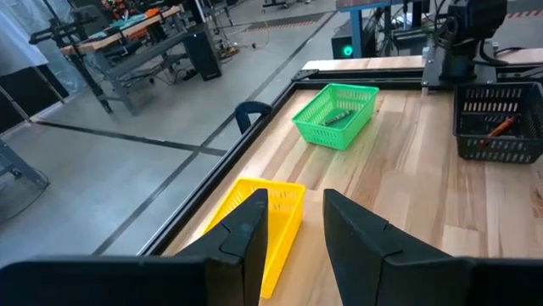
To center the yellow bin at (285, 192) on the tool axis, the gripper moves 6 millimetres to the right and 130 millimetres down.
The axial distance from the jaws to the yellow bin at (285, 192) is 257 millimetres.
